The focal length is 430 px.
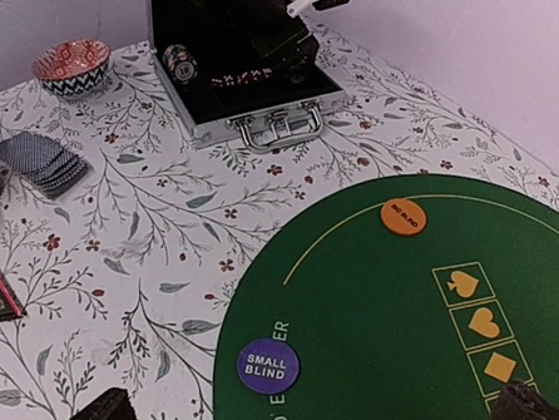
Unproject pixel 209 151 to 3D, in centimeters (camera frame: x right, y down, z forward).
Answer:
(-8.0, -6.7, 48.5)

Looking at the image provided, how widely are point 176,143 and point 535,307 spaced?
43.2 centimetres

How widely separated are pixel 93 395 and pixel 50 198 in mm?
228

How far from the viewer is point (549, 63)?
0.45 meters

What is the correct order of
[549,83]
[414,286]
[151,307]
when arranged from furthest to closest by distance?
1. [549,83]
2. [414,286]
3. [151,307]

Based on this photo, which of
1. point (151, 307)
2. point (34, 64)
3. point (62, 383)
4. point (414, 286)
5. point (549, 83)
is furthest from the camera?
point (34, 64)

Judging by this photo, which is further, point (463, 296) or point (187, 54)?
point (187, 54)

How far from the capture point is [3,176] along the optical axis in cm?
43.6

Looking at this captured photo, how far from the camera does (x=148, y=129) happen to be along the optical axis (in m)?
0.51

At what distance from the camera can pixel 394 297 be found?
364mm

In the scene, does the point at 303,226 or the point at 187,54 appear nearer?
the point at 303,226

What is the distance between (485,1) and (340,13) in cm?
29.2

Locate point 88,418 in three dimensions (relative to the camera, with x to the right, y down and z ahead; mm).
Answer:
(-42, 45, 80)

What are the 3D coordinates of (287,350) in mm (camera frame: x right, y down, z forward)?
(6, 110, 323)

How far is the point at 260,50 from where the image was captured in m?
0.49

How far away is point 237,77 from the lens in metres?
0.57

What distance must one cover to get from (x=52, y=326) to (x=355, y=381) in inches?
10.08

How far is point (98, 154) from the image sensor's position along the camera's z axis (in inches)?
18.56

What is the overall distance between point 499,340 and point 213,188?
31.9 cm

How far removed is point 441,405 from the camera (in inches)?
11.66

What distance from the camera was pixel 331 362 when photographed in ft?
1.05

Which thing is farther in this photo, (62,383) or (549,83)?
(549,83)

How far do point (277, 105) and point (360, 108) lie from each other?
0.13 metres
